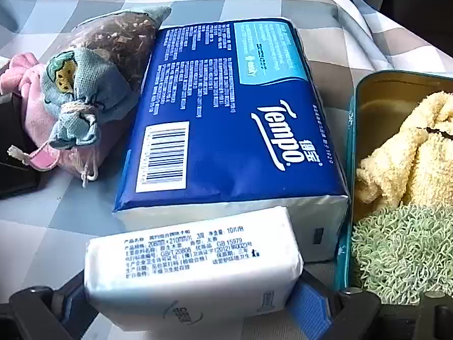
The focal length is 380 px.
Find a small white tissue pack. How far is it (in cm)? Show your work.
Position in the image: (192, 265)
Endpoints: (86, 293), (300, 256)
Size in pixels = √((300 - 86)² + (293 - 256)²) = 217 px
Physical size ≈ 6.5 cm
Distance = focal length × physical size / size in pixels = 380 × 6.5 / 217 = 11.4 cm
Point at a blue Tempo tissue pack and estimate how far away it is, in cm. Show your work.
Position in the image: (233, 112)
Endpoints: (136, 113), (334, 144)
Size in pixels = √((334 - 136)² + (144 - 113)²) = 200 px
Physical size ≈ 9.6 cm
Distance = focal length × physical size / size in pixels = 380 × 9.6 / 200 = 18.2 cm
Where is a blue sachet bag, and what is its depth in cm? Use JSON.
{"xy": [95, 82], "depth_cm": 19.5}
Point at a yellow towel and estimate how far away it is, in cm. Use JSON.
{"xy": [426, 147], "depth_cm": 16.6}
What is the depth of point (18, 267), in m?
0.205
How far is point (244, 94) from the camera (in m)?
0.184
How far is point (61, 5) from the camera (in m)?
0.427
